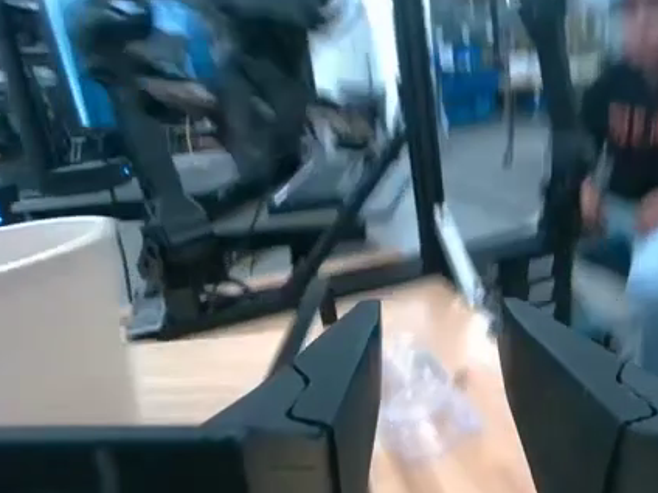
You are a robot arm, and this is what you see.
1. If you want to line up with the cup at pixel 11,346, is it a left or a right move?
Left.
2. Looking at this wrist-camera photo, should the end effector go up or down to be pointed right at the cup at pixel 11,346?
Down.
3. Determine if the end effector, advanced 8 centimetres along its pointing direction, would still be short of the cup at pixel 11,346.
Nope.
